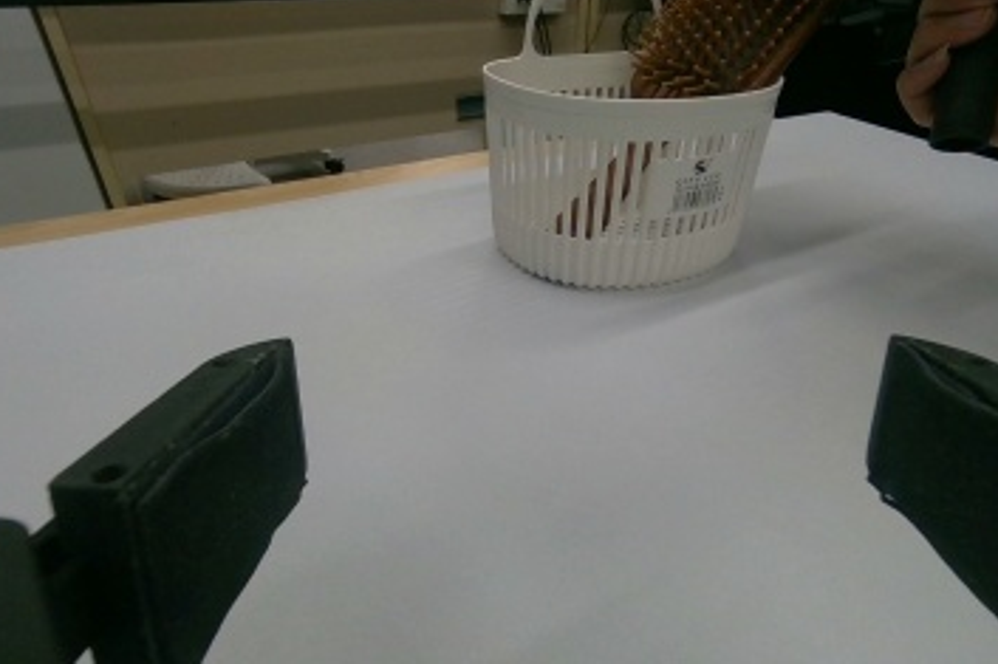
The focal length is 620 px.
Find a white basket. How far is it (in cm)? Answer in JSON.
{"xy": [643, 162], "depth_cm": 28.6}
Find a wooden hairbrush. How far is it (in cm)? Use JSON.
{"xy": [728, 35], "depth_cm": 33.4}
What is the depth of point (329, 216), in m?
0.41
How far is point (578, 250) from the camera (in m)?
0.32
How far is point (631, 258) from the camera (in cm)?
31.6
